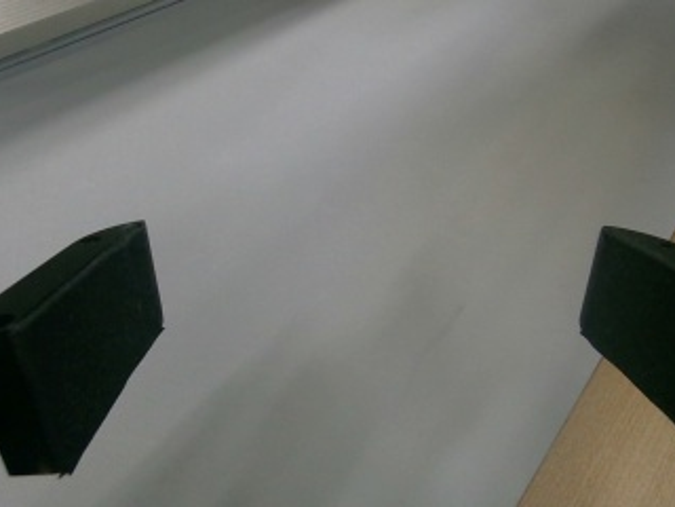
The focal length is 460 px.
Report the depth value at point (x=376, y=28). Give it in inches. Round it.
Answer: That's 10in.
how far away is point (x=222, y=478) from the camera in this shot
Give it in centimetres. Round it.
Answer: Approximately 12cm.
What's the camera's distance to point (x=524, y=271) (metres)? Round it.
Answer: That's 0.17m.
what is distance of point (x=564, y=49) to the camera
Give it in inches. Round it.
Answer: Roughly 10in from the viewpoint.
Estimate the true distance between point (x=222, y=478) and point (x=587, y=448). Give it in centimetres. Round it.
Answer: 11cm or so.
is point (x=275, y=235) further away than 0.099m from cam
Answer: yes
